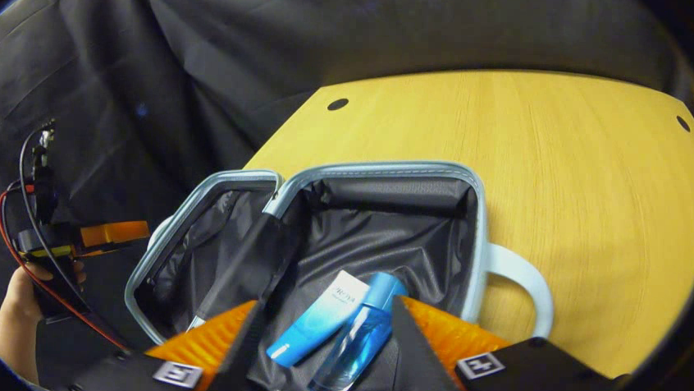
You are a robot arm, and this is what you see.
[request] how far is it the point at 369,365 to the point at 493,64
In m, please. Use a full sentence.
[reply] The straight-line distance between the point at 369,365 and the point at 493,64 is 0.676 metres.
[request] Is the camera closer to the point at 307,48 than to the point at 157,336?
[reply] no
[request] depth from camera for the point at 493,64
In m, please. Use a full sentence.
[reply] The distance between the lens and the point at 493,64 is 0.475 metres.
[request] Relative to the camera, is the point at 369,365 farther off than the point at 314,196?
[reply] no
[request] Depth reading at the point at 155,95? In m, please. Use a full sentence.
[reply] By my estimate, the point at 155,95 is 0.578 metres from the camera.
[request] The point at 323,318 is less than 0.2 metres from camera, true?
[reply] no
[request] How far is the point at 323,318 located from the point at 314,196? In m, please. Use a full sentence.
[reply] The estimated distance from the point at 314,196 to the point at 323,318 is 0.190 metres.
